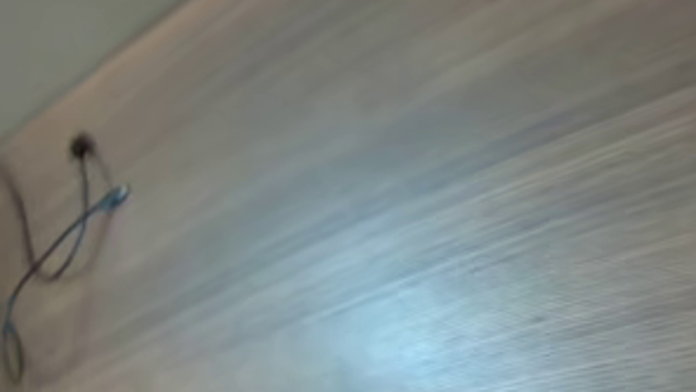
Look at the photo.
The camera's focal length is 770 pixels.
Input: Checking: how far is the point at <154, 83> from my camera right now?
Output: 25.0 inches
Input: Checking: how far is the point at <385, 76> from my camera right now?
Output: 18.7 inches
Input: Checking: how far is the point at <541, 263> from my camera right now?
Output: 15.3 inches
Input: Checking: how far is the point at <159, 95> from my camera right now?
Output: 24.8 inches
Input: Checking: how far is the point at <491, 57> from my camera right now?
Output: 16.8 inches
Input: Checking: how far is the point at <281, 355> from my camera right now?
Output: 19.6 inches
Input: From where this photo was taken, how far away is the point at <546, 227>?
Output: 15.3 inches
